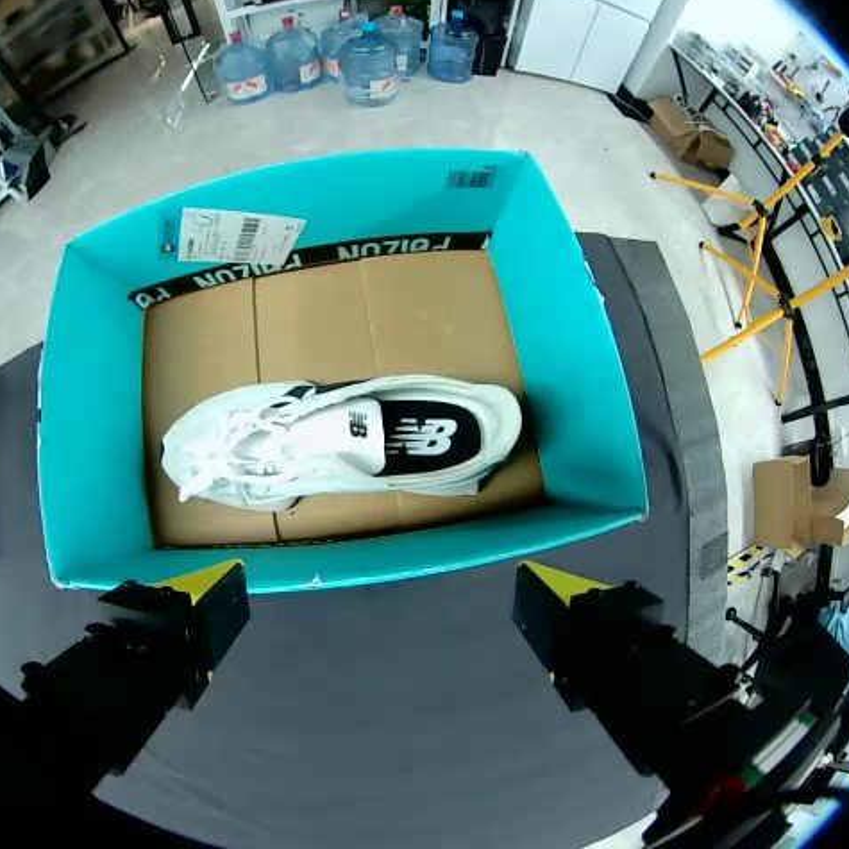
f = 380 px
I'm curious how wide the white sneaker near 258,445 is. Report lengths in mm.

73 millimetres

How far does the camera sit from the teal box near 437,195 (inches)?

10.8 inches

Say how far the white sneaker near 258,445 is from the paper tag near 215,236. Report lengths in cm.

19.4 centimetres

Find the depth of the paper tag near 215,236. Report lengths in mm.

277 millimetres

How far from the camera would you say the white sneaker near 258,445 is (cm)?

25.7 centimetres

